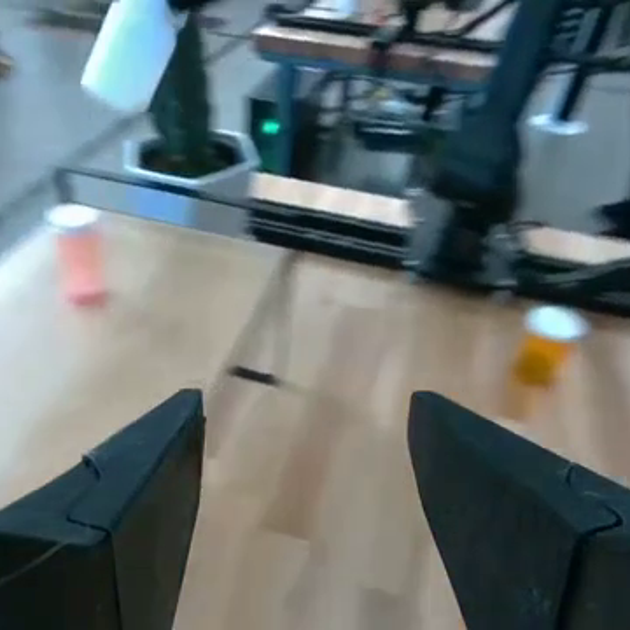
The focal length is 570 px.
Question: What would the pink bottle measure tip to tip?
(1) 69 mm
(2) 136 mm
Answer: 1

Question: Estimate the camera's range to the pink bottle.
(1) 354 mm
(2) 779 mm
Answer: 1

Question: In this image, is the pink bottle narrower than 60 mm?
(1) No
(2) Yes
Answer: 2

